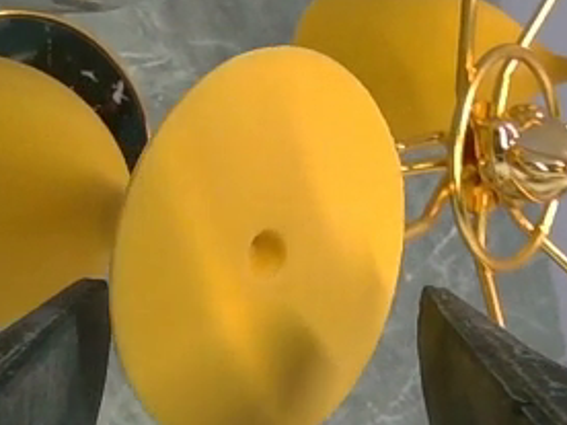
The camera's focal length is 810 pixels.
Operator: What's the camera-distance offset of the spot at pixel column 77, row 243 beyond the spot at pixel column 122, row 278?
Robot: 8.9 cm
Operator: Estimate how far the spot at pixel column 122, row 278 lies from the spot at pixel column 15, row 251 in the physical scene.
Robot: 9.6 cm
Operator: Can you tell me which is farther away, the spot at pixel column 492, row 399 or the spot at pixel column 66, row 216?
Robot: The spot at pixel column 66, row 216
Operator: What distance is the spot at pixel column 146, row 214 from the camera at?
Robot: 12.1 cm
Operator: Compare the depth of the spot at pixel column 15, row 251 and the spot at pixel column 93, row 23; which is closer to the camera?
Robot: The spot at pixel column 15, row 251
